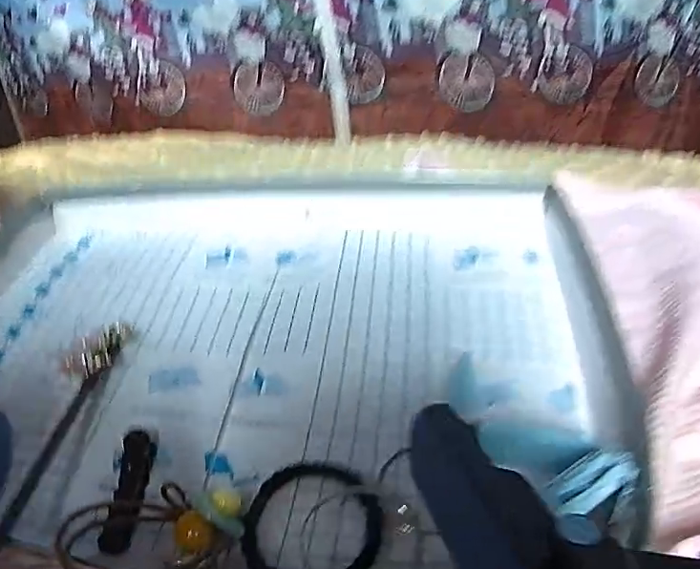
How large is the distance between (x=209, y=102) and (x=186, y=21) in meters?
0.16

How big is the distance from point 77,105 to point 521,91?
34.08 inches

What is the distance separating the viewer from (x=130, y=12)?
3.099 feet

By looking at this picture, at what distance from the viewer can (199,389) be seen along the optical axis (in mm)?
265

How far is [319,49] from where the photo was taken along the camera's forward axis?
938 millimetres

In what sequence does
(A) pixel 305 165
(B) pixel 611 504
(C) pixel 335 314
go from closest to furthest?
(B) pixel 611 504 < (C) pixel 335 314 < (A) pixel 305 165

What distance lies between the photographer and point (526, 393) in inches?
9.95

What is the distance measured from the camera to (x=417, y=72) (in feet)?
3.06

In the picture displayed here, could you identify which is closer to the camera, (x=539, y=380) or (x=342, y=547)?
(x=342, y=547)

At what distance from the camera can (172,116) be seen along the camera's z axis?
105.6cm

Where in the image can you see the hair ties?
[309,529]

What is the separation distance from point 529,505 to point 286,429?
0.570 feet

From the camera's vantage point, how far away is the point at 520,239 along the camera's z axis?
343mm

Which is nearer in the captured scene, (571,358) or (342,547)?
(342,547)

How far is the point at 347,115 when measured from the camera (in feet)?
3.31

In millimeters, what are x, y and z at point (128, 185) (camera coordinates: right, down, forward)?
(-149, -67, 375)

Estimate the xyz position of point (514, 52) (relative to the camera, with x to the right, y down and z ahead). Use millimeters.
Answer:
(283, -364, 882)

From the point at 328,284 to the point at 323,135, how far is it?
2.523 feet
